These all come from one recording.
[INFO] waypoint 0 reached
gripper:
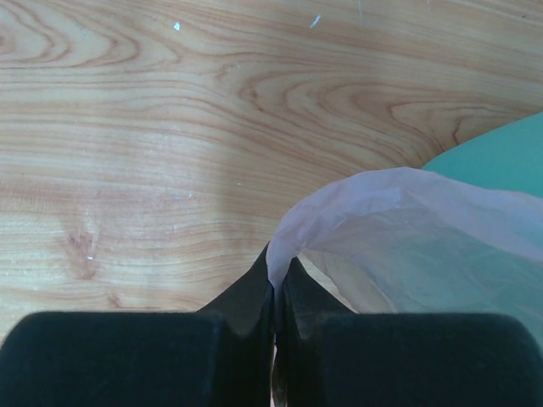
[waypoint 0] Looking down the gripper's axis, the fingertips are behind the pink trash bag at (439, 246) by 32 mm.
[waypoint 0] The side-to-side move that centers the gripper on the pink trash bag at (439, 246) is 88 mm right.
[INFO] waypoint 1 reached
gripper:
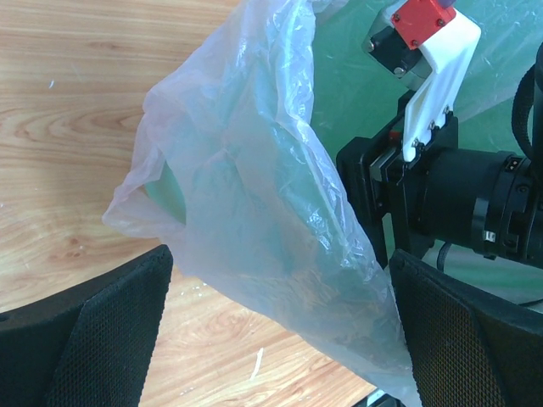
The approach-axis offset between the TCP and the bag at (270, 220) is 6 mm.
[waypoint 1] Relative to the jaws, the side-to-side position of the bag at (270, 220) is 3 mm left.
